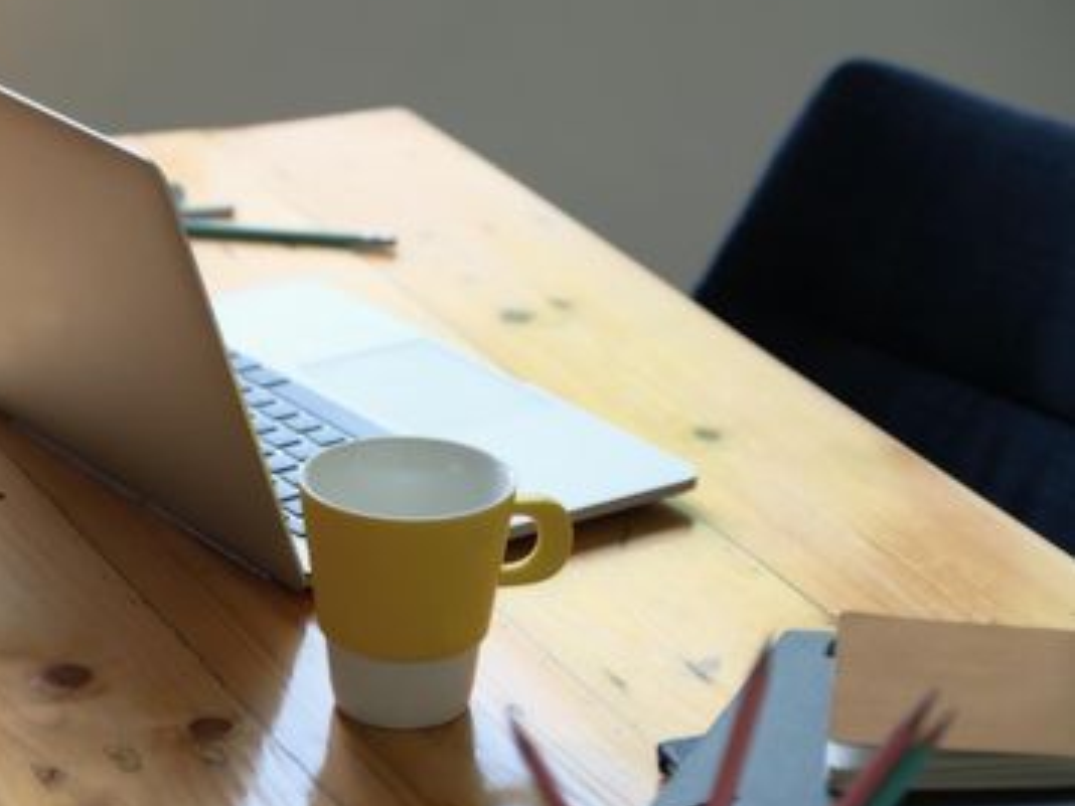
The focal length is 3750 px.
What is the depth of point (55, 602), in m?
1.444
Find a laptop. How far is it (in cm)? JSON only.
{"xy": [143, 315], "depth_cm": 141.7}
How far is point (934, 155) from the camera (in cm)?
188.1
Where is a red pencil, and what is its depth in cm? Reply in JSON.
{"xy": [723, 795], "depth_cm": 103.7}
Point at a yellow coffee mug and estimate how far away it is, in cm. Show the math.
Position in the image: (415, 569)
Opposite edges: (385, 726), (439, 442)
Span in pixels = √((439 - 385)² + (726 - 442)²) = 289 px
Real span ≈ 10.3 cm
Distance from the camera = focal length × real span / span in pixels = 3750 × 10.3 / 289 = 133.7 cm
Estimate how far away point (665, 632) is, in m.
1.426
